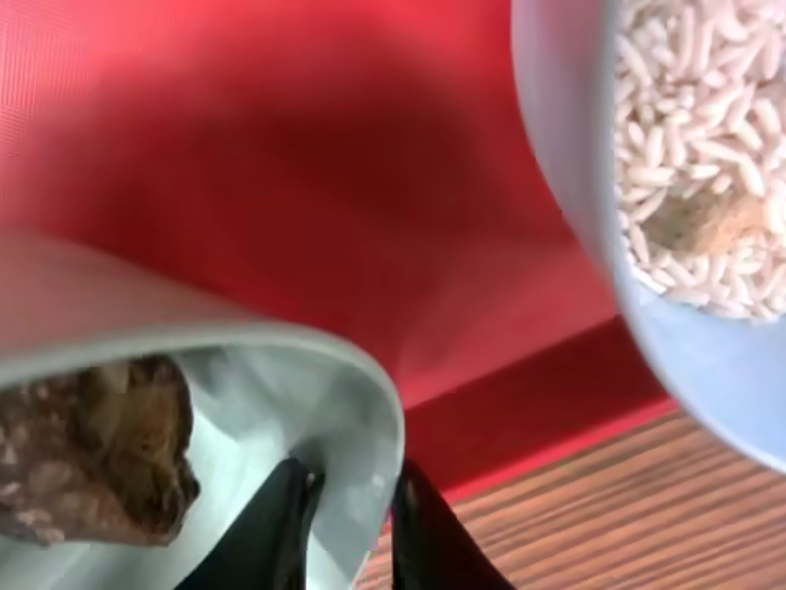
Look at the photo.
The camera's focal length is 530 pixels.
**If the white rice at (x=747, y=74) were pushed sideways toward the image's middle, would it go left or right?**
left

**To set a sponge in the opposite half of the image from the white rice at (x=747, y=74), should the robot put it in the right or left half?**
left

